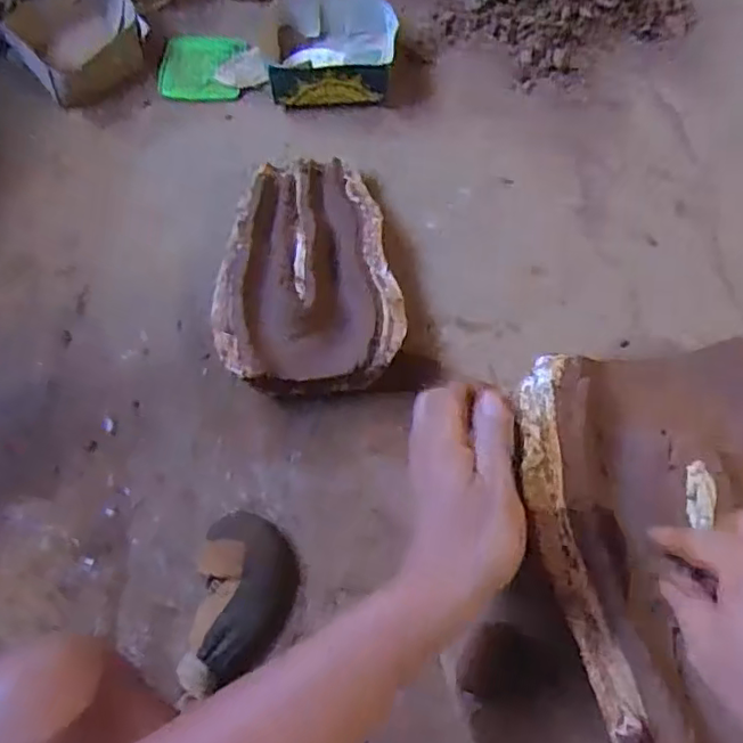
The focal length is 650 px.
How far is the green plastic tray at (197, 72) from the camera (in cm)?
101.7
